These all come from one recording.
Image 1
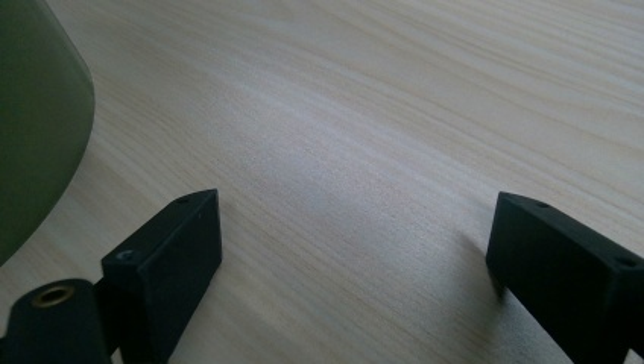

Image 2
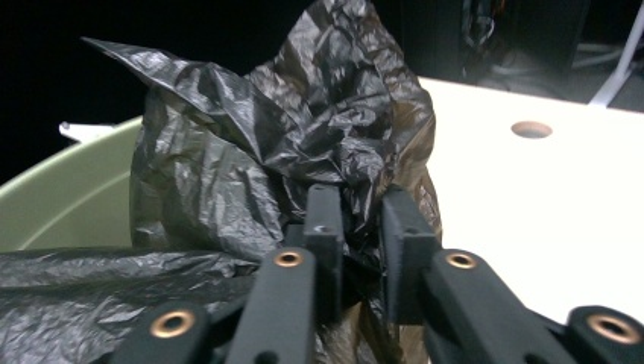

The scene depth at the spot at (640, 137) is 15.1 inches.
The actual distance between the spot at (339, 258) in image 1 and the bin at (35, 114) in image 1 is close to 4.2 inches.
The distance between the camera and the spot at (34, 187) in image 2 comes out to 8.8 inches.
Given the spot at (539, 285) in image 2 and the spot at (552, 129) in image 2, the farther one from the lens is the spot at (552, 129) in image 2.
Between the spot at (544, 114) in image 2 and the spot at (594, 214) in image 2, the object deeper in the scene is the spot at (544, 114) in image 2.
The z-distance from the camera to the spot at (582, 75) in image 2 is 65.4 inches.
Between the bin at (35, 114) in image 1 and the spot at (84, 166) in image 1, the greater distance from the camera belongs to the spot at (84, 166) in image 1.
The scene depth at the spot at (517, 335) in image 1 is 3.8 inches.
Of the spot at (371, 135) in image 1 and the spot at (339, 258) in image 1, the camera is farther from the spot at (371, 135) in image 1.
